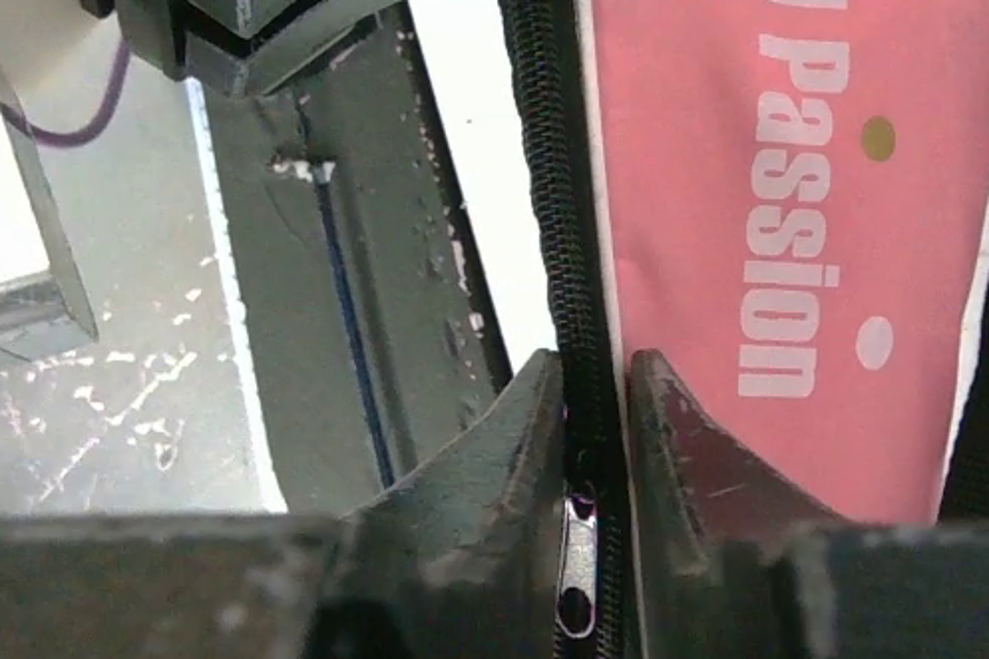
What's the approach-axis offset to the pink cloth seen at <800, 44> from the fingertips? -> 5.2 centimetres
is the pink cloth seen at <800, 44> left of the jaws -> no
